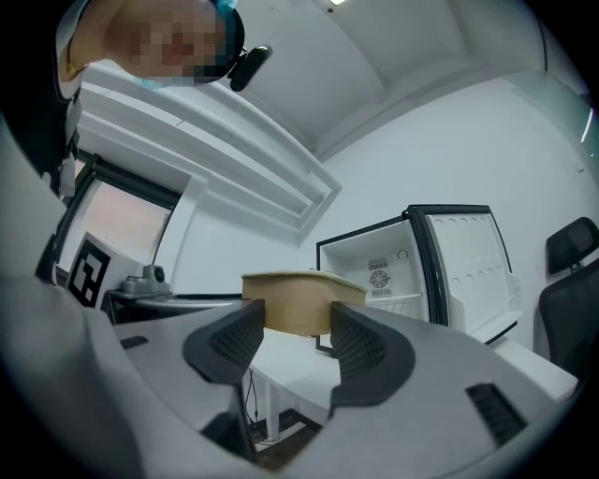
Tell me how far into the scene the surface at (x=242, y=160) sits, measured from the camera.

That's 1005 mm.

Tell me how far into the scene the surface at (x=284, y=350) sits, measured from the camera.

That's 492 mm.

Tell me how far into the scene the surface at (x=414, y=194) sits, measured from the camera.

That's 705 mm.

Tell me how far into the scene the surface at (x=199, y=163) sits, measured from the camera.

That's 867 mm.

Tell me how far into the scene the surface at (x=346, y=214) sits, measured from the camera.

That's 1047 mm.

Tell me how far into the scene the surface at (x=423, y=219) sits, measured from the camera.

That's 334 mm.

